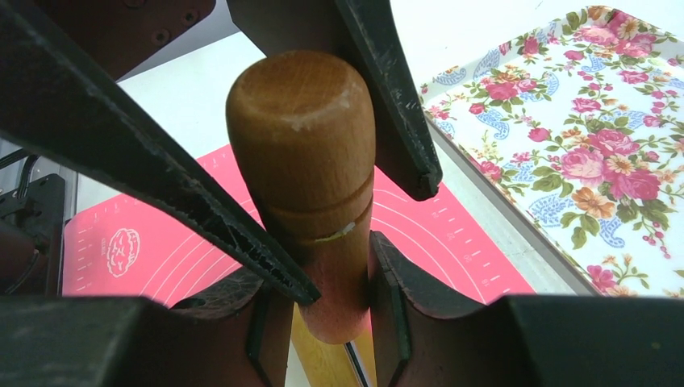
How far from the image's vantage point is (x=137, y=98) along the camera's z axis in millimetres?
413

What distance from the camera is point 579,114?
0.906 ft

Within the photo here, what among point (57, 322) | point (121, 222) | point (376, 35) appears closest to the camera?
point (57, 322)

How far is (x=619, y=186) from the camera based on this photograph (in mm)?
237

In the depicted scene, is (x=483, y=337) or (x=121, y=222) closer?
(x=483, y=337)

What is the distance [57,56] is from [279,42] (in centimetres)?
5.1

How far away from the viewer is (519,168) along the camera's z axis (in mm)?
260

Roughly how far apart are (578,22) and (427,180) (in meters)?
0.365

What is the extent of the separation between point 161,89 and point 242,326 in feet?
1.410

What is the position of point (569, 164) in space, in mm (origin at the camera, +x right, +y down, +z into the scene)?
(168, -21, 253)

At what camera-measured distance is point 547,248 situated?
0.225m

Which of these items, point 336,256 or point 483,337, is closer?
point 483,337

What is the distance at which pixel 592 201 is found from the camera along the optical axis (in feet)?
0.769

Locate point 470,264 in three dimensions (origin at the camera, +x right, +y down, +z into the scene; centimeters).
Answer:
(8.6, 4.7, 22.9)

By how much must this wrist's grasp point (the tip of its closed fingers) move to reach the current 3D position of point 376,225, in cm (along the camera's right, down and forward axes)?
(3.0, 0.6, 10.9)

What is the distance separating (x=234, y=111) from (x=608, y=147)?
0.292 meters

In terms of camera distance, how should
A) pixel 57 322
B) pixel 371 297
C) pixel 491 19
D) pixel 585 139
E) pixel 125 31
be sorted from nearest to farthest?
1. pixel 57 322
2. pixel 125 31
3. pixel 371 297
4. pixel 585 139
5. pixel 491 19

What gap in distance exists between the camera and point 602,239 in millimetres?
219

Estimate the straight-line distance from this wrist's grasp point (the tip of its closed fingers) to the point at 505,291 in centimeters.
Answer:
13.2

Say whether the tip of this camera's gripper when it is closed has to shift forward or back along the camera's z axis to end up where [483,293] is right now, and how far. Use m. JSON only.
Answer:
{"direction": "forward", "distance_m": 0.068}

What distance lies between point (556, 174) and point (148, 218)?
329mm

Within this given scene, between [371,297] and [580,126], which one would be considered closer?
[371,297]

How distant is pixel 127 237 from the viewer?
295mm

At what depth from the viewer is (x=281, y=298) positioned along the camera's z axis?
102 mm

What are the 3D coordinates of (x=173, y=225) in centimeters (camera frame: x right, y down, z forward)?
(-14.0, 2.7, 29.3)

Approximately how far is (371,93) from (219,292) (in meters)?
0.054

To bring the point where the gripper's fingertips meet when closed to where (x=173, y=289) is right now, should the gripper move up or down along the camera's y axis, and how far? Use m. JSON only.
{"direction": "down", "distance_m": 0.053}
